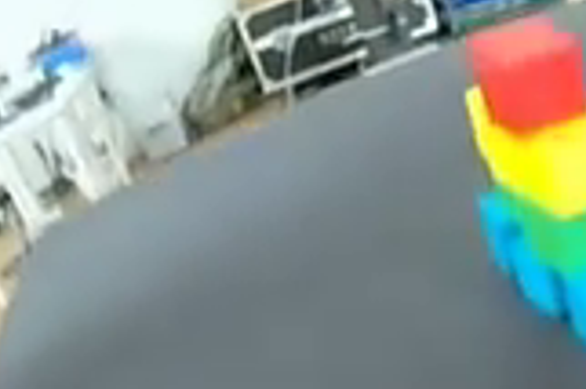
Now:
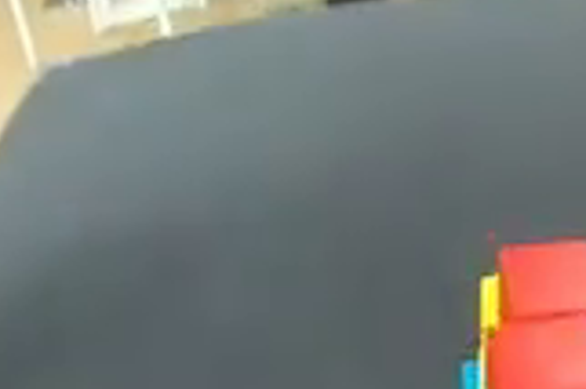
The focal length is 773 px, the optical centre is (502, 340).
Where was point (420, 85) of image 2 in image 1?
[374, 119]
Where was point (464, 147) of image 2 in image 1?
[425, 136]
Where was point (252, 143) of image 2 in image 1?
[247, 193]
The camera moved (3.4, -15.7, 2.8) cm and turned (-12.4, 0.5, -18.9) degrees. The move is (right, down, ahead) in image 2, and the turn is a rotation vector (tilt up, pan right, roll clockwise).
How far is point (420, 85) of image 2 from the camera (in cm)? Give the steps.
Match in image 1: (374, 119)
Lens distortion: too large to triangulate
Depth ≈ 55.0 cm
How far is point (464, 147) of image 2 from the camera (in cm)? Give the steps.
Match in image 1: (425, 136)
Lens distortion: too large to triangulate
Depth ≈ 49.2 cm
